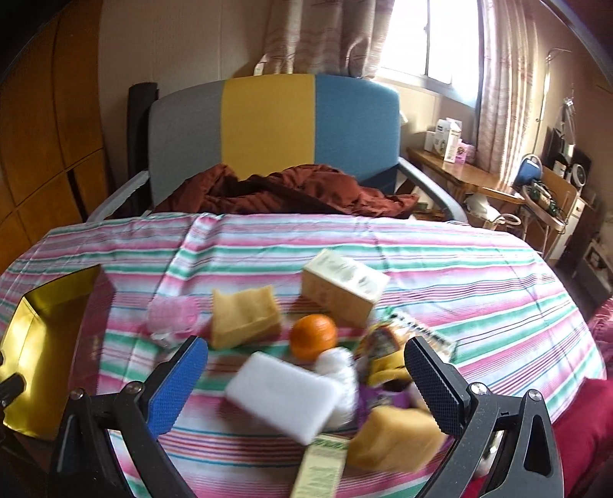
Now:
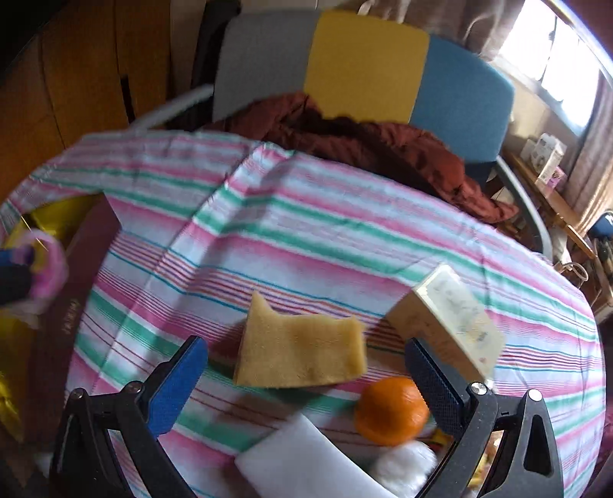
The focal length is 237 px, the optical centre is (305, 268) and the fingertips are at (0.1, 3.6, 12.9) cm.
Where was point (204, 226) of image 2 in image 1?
[174, 276]
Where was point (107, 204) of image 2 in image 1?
[104, 275]
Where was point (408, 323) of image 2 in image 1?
[314, 291]
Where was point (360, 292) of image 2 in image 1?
[281, 285]
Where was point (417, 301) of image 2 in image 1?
[309, 274]
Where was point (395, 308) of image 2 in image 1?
[303, 286]
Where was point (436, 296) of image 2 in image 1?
[320, 267]
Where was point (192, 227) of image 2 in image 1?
[167, 278]
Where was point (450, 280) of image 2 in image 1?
[331, 256]
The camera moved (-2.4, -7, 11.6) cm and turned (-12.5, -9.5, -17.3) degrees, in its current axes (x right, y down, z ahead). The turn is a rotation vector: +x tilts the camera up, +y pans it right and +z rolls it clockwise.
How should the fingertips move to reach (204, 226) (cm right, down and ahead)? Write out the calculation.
In image 1: (174, 276)
Lens distortion: too large to triangulate
Depth by eye ≈ 23.1 cm
Right of the camera ≈ -10.7 cm
Down from the camera ≈ -4.4 cm
Offset = (right, down, depth) − fingertips = (-10.7, -4.4, 23.1) − (0.1, 3.6, 12.9) = (-10.8, -8.0, 10.2) cm
Between the fingers? no
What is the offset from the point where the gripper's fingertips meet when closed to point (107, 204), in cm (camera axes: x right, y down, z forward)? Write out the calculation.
In image 1: (104, 275)
Lens distortion: too large to triangulate
Depth by eye ≈ 18.6 cm
Right of the camera ≈ -22.0 cm
Down from the camera ≈ -7.1 cm
Offset = (right, down, depth) − fingertips = (-22.0, -7.1, 18.6) − (0.1, 3.6, 12.9) = (-22.1, -10.7, 5.7) cm
Between the fingers? no
